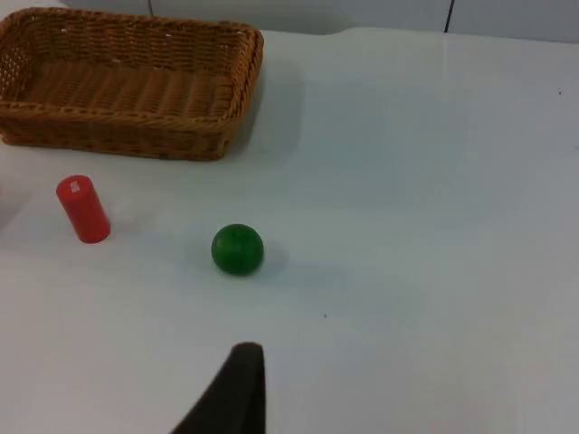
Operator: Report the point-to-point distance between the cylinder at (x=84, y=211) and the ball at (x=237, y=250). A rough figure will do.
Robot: About 0.13 meters.
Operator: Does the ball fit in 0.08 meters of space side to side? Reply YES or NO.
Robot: YES.
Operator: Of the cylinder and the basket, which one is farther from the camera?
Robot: The basket.
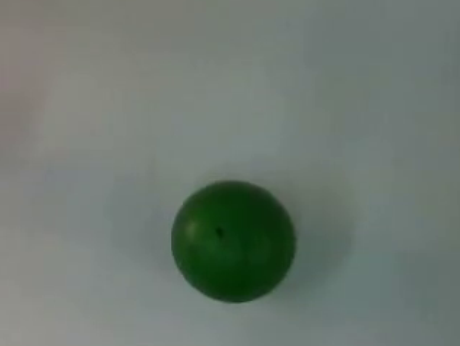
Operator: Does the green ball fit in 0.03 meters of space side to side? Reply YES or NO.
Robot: NO.
